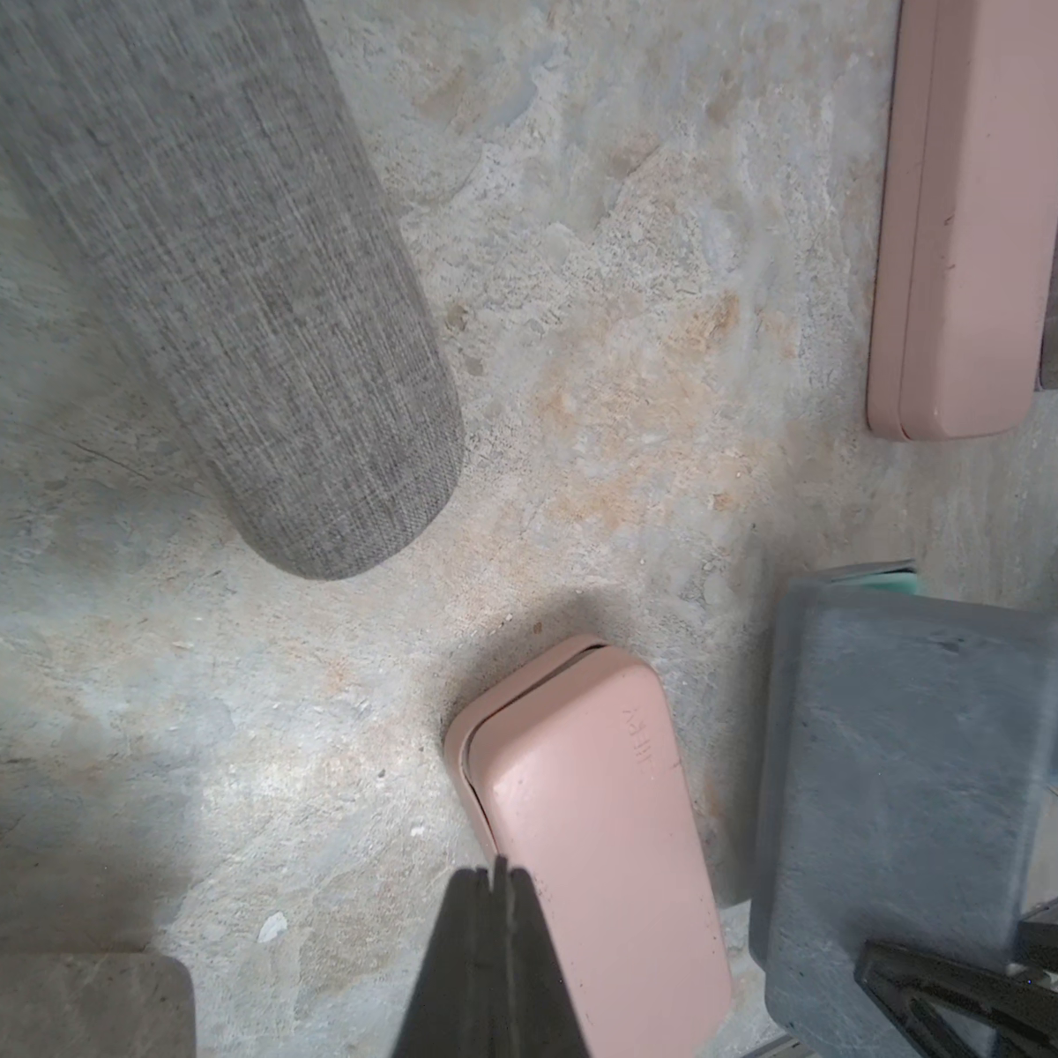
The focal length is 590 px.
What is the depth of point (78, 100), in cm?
8.9
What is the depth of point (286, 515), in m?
0.116
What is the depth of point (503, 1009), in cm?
6.5
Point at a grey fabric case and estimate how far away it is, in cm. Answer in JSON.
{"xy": [165, 119], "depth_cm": 9.3}
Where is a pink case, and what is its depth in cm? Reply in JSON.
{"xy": [988, 56], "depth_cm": 19.9}
